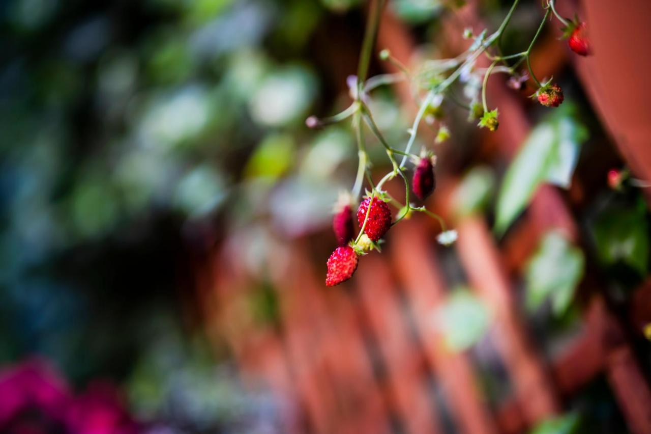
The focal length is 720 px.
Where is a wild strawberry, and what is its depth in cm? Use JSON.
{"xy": [343, 219], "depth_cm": 23.0}
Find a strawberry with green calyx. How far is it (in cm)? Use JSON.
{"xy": [374, 217], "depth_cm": 20.7}
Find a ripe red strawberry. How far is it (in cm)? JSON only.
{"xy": [423, 178], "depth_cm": 22.0}
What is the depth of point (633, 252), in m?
0.294
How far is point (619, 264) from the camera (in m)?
0.303
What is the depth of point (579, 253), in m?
0.332
